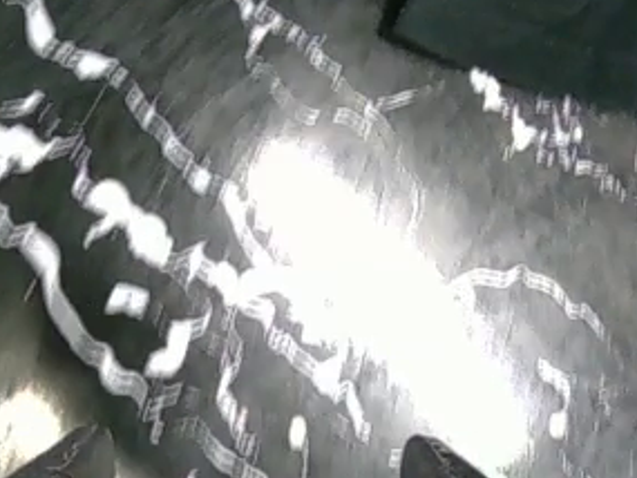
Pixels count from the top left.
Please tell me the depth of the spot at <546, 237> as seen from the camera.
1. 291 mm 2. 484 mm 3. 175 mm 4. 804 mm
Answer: 1.
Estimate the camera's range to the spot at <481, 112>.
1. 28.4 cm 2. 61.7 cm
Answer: 1.
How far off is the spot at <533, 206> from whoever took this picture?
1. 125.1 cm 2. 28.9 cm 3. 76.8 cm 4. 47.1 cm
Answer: 2.
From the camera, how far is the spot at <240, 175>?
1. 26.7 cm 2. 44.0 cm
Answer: 1.
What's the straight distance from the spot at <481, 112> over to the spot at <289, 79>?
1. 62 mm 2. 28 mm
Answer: 1.
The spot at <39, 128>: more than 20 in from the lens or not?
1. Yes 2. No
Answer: 2.
